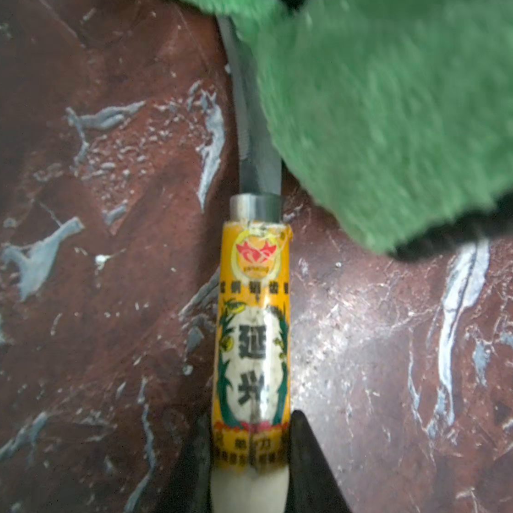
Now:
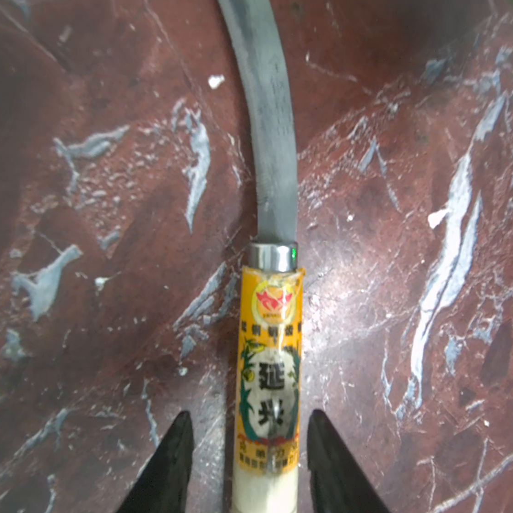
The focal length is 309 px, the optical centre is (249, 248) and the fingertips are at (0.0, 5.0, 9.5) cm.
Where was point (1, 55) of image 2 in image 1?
[22, 27]
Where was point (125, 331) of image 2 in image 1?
[124, 318]
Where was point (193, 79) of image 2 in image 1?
[210, 64]
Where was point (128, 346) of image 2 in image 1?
[126, 337]
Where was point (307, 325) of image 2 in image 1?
[325, 321]
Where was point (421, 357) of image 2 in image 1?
[448, 363]
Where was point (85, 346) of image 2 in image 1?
[77, 334]
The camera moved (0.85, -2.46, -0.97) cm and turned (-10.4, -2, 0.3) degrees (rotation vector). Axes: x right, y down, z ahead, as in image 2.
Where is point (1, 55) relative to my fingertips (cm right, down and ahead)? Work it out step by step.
Same point in image 1: (22, 27)
Lens distortion: small
Without the rotation = (22, 27) rotated by (10.4, 2, -0.3) degrees = (1, -62)
Shift in y = -62 - 55 = -117 px
Pixels from centre = -62 - 248 = -310 px
Depth = (focal length * move down - pixels from centre * move ahead) / shift = (309 * (-2.46) - (-310) * (-0.97)) / (-117) = (-760.14 - 300.7) / (-117) = -1060.84 / (-117) = 9.1 cm
Right of the camera ≈ -7.3 cm
Down from the camera ≈ -5.3 cm
From the fingertips = (right, down, depth) - fingertips = (-7.3, -5.3, 9.1) - (0.0, 5.0, 9.5) = (-7.3, -10.3, -0.4) cm
Between the fingers? no
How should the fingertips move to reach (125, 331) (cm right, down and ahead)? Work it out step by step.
Same point in image 1: (124, 318)
Lens distortion: small
Without the rotation = (124, 318) rotated by (10.4, 2, -0.3) degrees = (139, 261)
Shift in y = 261 - 331 = -70 px
Pixels from centre = 261 - 248 = 13 px
Depth = (focal length * move down - pixels from centre * move ahead) / shift = (309 * (-2.46) - 13 * (-0.97)) / (-70) = (-760.14 - (-12.61)) / (-70) = -747.53 / (-70) = 10.7 cm
Right of the camera ≈ -4.3 cm
Down from the camera ≈ 2.7 cm
From the fingertips = (right, down, depth) - fingertips = (-4.3, 2.7, 10.7) - (0.0, 5.0, 9.5) = (-4.3, -2.3, 1.2) cm
Between the fingers? no
